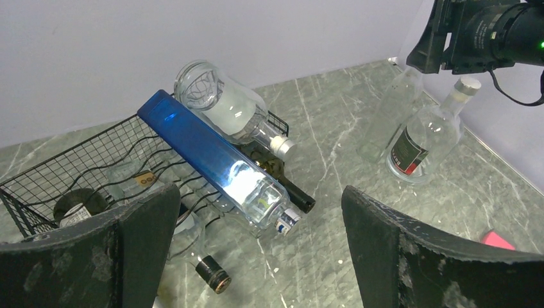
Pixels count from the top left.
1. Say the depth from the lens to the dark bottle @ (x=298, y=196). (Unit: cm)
48.4cm.
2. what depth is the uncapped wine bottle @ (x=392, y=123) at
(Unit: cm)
51.2cm.
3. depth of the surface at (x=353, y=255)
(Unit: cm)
12.7cm.
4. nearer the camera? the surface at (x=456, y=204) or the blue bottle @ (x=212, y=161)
The blue bottle @ (x=212, y=161).
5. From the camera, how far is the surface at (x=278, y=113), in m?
0.692m.
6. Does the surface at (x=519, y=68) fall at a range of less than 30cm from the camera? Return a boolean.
False
